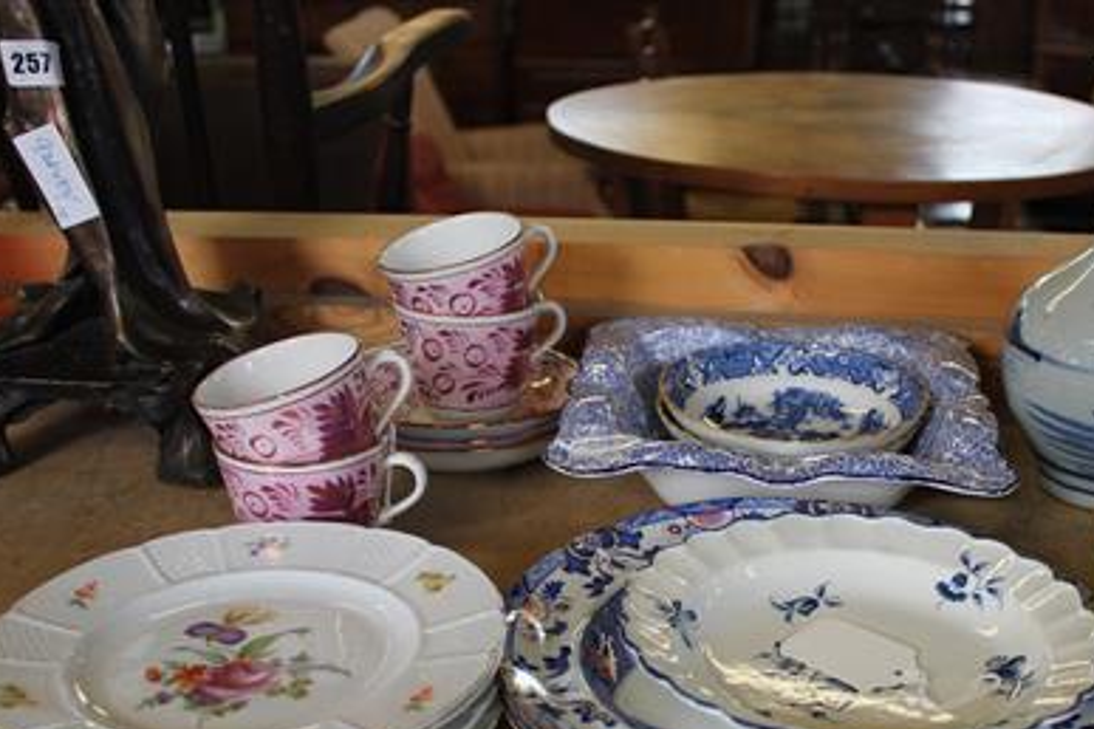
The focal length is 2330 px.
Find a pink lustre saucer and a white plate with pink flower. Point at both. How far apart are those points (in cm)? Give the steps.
Pink lustre saucer: pixel (507, 425), depth ≈ 129.4 cm
White plate with pink flower: pixel (233, 654), depth ≈ 108.0 cm
Gap across the image ≈ 15.2 cm
Depth gap = 129.4 - 108.0 = 21.4 cm
Total distance = √(gap across the image² + depth gap²) = √(15.2² + 21.4²) = 26.2 cm
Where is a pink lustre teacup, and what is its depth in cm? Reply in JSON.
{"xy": [301, 399], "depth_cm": 114.9}
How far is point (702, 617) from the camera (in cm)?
110.1
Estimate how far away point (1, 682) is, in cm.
103.0
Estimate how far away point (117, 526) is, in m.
1.233
